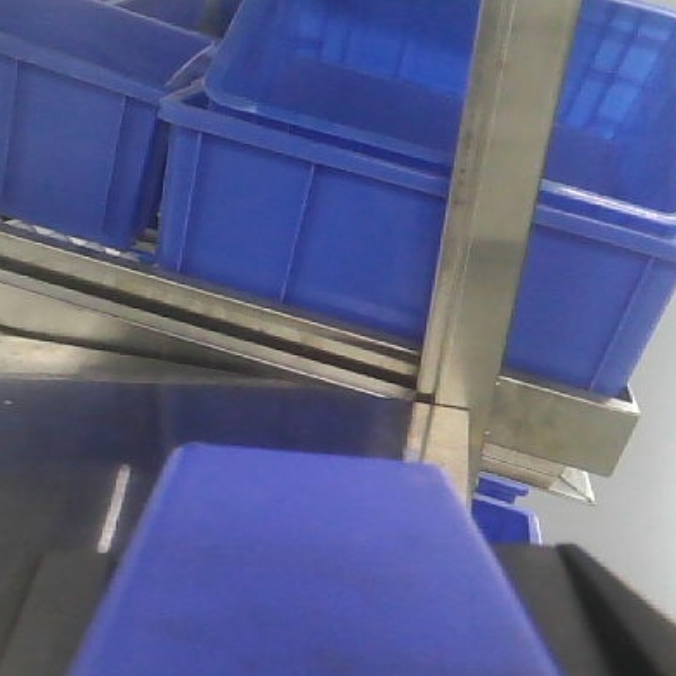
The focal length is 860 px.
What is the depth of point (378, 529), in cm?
9.4
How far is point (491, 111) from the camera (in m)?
0.605
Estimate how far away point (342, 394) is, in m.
0.715
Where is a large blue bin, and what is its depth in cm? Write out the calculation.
Location: (312, 643)
Edges: (91, 630), (533, 630)
Span in pixels = 533 - 91 = 442 px
Real span ≈ 3.8 cm
Depth = focal length * real span / span in pixels = 860 * 3.8 / 442 = 7.4 cm
